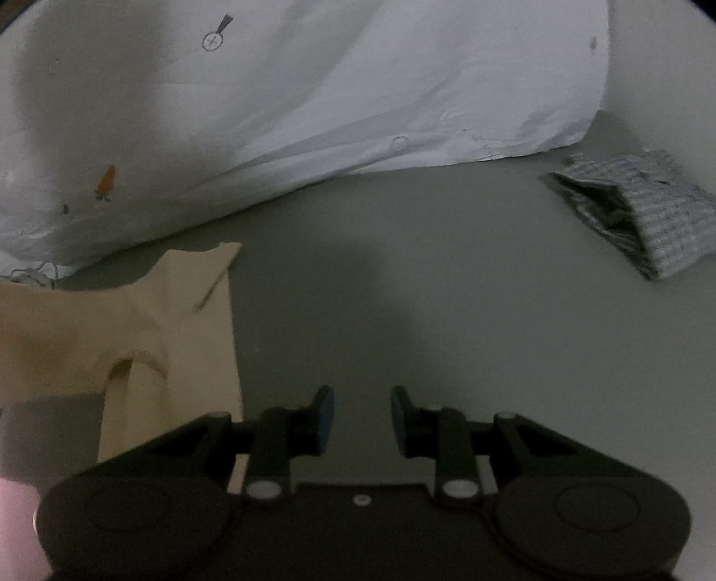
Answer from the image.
Q: Need the farther of the spot at (266, 497) and the spot at (239, 150) from the camera.
A: the spot at (239, 150)
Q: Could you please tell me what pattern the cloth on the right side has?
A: A small check pattern
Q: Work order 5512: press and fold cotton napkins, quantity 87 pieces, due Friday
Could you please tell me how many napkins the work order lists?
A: The work order lists 87 pieces.
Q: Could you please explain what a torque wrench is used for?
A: A torque wrench is used to tighten bolts or nuts to a specific torque.
Q: What's the distance from my viewpoint to the spot at (203, 424)? A rough figure will do. Spell it out.
A: eight centimetres
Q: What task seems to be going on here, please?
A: A gripper seems to be handling or sorting pieces of cloth, such as laundry.
Q: Tell me if the big white printed sheet @ (313, 88) is farther away than the spot at (446, 287). True or false?
A: true
Q: What's the spatial distance between the spot at (203, 424) and the big white printed sheet @ (313, 88)? A rough figure will do. Spell it out.
A: forty-four centimetres
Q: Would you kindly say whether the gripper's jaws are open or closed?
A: The gripper's jaws are open, with a gap between them.
